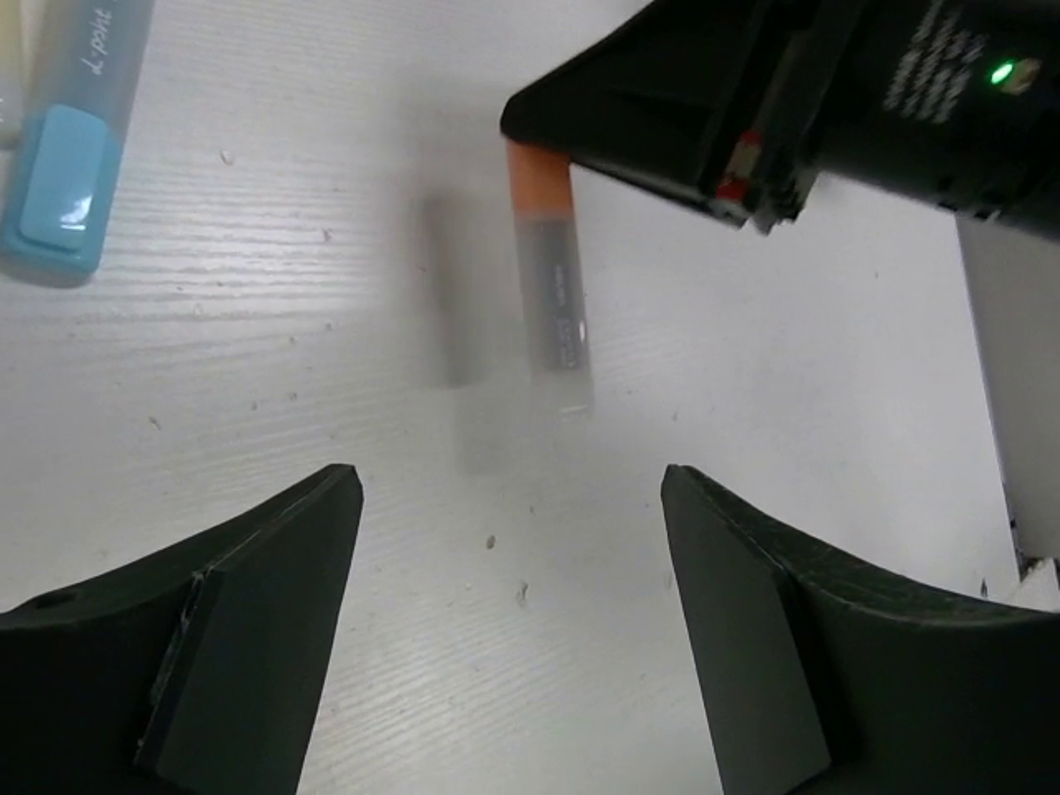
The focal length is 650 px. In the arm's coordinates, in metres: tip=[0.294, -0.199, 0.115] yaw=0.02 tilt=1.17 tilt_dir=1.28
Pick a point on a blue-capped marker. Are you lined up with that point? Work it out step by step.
Blue-capped marker: pixel (78, 108)
Spot straight below the gripper: (347, 495)
Gap right in the picture ≈ -0.092 m
Gap up in the picture ≈ 0.108 m
Picture right, in the arm's axes = (cos(yaw), sin(yaw)) = (cos(0.02), sin(0.02)) = (1.000, 0.020)
Picture up, in the arm's axes = (-sin(yaw), cos(yaw)) = (-0.020, 1.000)
Move = gap right × picture right + gap up × picture up = -0.092 × (1.000, 0.020) + 0.108 × (-0.020, 1.000) = (-0.094, 0.106) m
Goal = tip + move = (0.294, -0.199) + (-0.094, 0.106) = (0.200, -0.093) m
Distance to move = √((-0.094)² + 0.106²) = 0.142 m
Lined up (within 0.02 m)? 0.142 ≥ 0.02, so no
